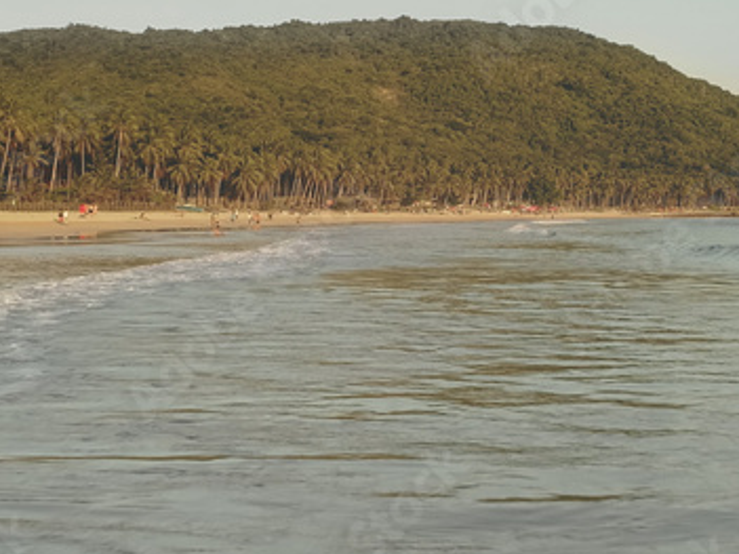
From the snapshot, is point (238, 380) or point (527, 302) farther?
point (527, 302)

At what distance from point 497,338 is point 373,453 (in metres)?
11.5

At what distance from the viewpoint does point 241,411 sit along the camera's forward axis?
579 inches

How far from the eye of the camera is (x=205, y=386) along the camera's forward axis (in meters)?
16.8

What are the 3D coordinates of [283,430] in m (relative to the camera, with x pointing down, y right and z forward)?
(1.58, -0.88, 13.42)

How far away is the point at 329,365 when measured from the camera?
19.1 m

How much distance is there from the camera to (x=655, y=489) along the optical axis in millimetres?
10484

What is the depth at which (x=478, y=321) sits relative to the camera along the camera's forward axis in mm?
27047

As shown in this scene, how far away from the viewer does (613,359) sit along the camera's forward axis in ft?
66.3

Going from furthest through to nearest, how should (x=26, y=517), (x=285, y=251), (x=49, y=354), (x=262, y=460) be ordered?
(x=285, y=251)
(x=49, y=354)
(x=262, y=460)
(x=26, y=517)

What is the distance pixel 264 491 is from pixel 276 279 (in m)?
32.1

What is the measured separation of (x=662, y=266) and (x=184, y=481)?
47.0 meters

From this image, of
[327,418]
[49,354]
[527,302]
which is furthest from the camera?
[527,302]

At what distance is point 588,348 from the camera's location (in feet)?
71.5

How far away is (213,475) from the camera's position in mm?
11176

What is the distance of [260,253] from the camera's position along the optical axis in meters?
66.4

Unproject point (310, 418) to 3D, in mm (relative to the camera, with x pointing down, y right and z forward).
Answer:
(1540, -631, 14239)

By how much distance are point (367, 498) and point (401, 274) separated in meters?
36.4

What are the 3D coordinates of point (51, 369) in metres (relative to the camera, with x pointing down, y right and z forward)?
(1.30, -4.52, 18.66)

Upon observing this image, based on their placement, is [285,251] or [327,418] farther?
[285,251]

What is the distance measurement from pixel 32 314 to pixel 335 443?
662 inches

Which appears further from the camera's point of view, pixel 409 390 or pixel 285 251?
pixel 285 251

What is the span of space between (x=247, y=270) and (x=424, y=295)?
14732mm
